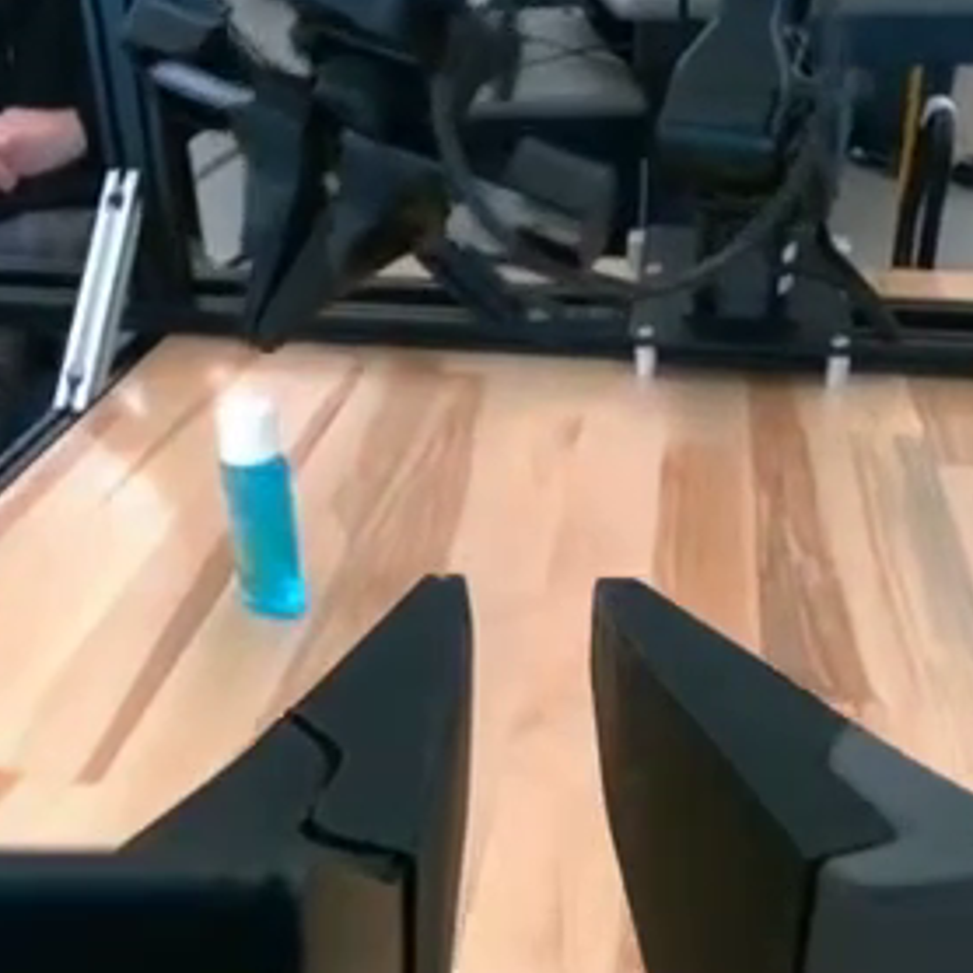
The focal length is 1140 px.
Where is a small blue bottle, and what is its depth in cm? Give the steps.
Position in the image: (257, 474)
Edge pixels: (246, 394), (276, 617)
Size in pixels = √((276 − 246)² + (617 − 394)²) = 225 px
Actual size ≈ 9.4 cm
Depth = focal length × actual size / size in pixels = 1140 × 9.4 / 225 = 47.6 cm
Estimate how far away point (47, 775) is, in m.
0.392
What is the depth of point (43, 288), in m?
0.783
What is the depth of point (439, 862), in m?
0.073
